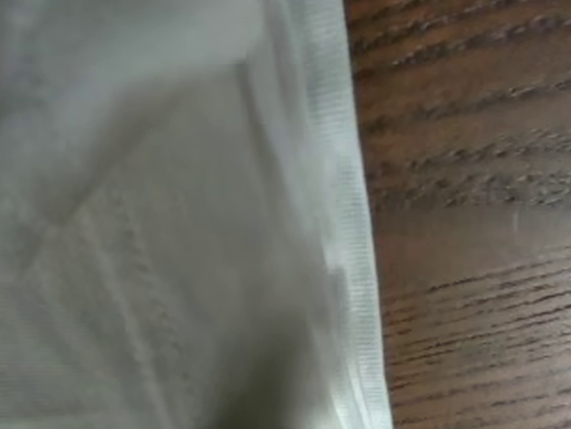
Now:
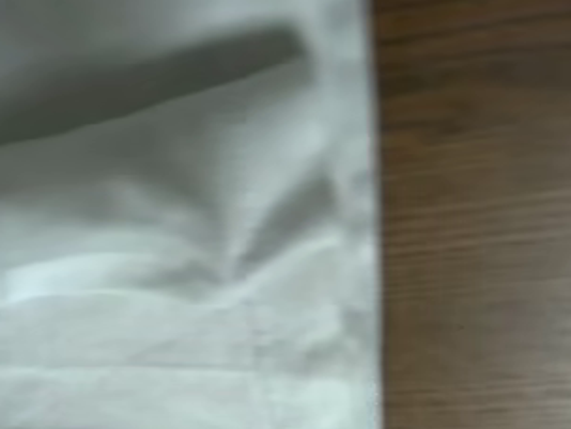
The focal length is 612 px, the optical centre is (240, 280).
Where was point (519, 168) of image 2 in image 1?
[435, 342]
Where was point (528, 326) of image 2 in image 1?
out of view
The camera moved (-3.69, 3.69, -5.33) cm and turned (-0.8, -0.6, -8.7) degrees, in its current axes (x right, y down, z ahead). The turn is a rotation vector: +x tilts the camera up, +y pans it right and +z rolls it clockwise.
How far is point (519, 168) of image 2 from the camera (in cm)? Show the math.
In image 1: (435, 342)
Lens distortion: small
With the camera's turn undone = (435, 342) rotated by (0.8, 0.6, 8.7) degrees = (431, 363)
Parallax in y = 363 - 168 = 195 px
Pixels from centre = 363 - 280 = 83 px
Depth = (focal length * move down - pixels from centre * move ahead) / parallax = (612 * 3.69 - 83 * (-5.33)) / 195 = (2258.28 - (-442.39)) / 195 = 2700.67 / 195 = 13.8 cm
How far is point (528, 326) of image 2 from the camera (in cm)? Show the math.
In image 1: out of view, so can't triangulate
Depth by eye ≈ 15.3 cm
